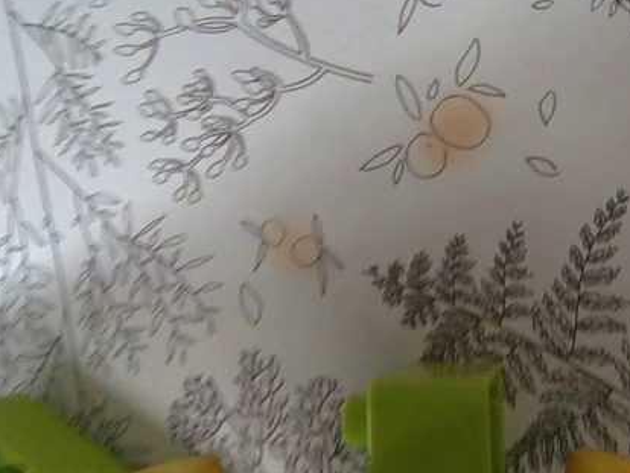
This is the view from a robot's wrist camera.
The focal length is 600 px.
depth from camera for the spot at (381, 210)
12.8cm

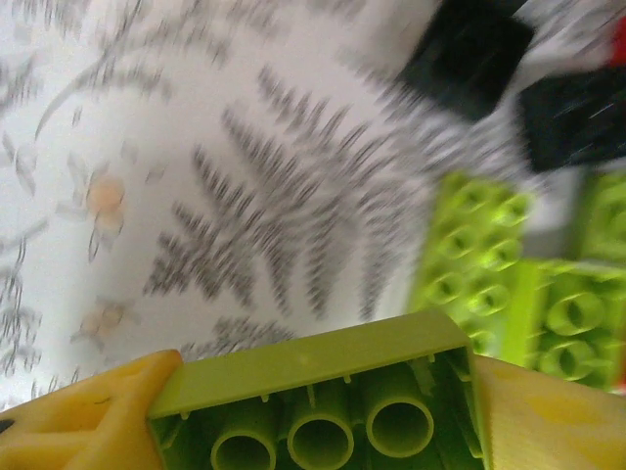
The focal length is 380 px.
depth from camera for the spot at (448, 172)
14.1cm

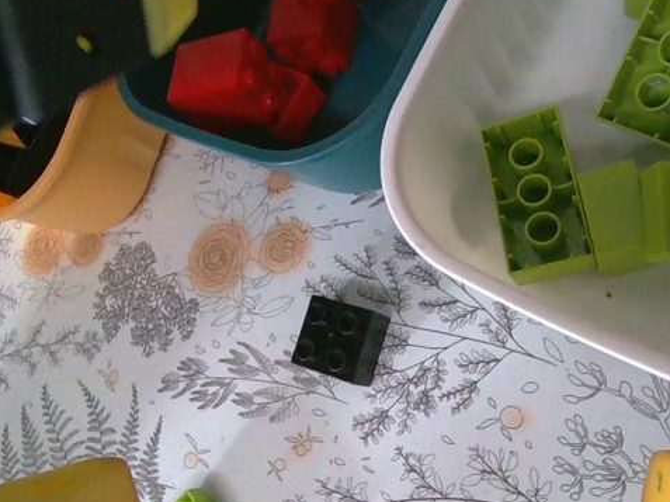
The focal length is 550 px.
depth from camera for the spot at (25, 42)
13.3cm

